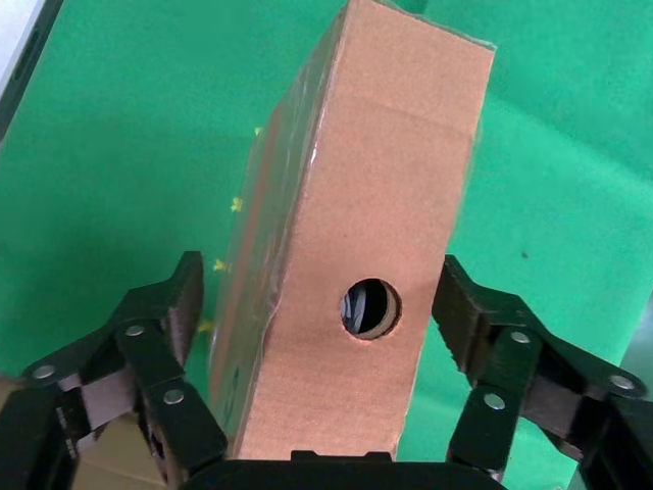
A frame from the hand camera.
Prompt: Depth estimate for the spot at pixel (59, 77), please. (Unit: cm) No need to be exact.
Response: approximately 34 cm

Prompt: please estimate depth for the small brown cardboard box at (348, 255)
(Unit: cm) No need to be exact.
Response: approximately 13 cm

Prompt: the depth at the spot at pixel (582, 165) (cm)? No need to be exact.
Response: approximately 43 cm

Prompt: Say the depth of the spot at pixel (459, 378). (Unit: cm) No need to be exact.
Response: approximately 42 cm

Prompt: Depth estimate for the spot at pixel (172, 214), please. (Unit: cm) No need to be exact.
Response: approximately 36 cm

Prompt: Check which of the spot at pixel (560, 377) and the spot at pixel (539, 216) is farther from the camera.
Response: the spot at pixel (539, 216)

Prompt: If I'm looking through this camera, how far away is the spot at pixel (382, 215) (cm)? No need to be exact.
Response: approximately 13 cm

